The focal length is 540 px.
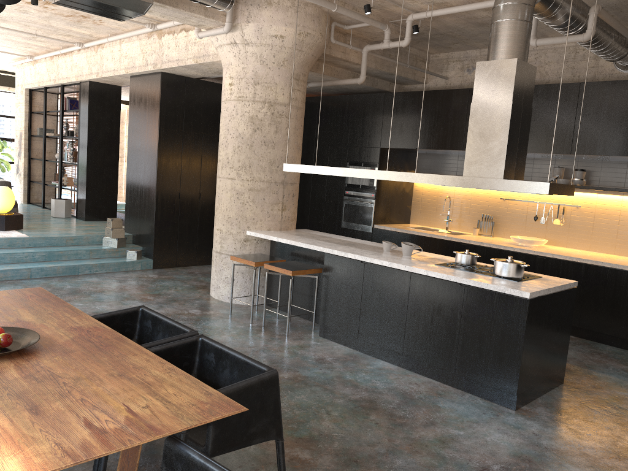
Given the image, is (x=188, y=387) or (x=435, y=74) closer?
(x=188, y=387)

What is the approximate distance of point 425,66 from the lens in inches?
354

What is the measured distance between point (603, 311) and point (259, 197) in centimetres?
426

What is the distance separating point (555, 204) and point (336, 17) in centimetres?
395

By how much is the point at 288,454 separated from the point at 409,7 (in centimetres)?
544

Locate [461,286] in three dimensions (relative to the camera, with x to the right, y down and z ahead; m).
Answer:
(1.23, 0.43, 4.54)

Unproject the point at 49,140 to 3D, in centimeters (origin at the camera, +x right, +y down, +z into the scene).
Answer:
(-612, -220, 1257)

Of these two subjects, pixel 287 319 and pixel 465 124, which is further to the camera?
pixel 465 124

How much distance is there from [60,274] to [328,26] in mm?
4903

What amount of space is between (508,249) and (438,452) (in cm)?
420

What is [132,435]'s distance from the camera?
194 cm

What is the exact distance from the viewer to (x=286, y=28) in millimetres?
6250

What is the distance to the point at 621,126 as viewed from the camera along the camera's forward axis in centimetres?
613

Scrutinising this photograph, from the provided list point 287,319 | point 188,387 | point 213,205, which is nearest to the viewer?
point 188,387

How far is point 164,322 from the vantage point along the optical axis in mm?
3457

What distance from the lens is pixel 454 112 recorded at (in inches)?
300

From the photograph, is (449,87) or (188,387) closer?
(188,387)

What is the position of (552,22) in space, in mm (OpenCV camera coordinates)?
(2277, -2032, 5185)

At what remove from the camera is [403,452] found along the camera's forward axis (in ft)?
11.4

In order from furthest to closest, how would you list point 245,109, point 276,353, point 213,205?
point 213,205 > point 245,109 > point 276,353

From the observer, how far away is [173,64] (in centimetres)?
764

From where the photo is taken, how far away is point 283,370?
471 cm

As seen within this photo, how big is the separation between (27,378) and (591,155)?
627 cm
